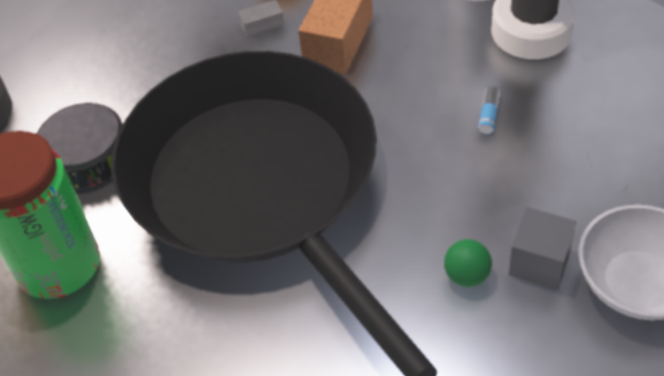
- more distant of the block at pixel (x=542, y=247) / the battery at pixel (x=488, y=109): The battery
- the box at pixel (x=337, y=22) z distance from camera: 97.1 cm
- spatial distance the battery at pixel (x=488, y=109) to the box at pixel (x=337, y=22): 17.2 cm
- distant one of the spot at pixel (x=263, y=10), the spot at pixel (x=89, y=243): The spot at pixel (x=263, y=10)
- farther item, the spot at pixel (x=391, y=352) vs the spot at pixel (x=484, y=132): The spot at pixel (x=484, y=132)
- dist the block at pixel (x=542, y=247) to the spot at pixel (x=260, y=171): 27.2 cm
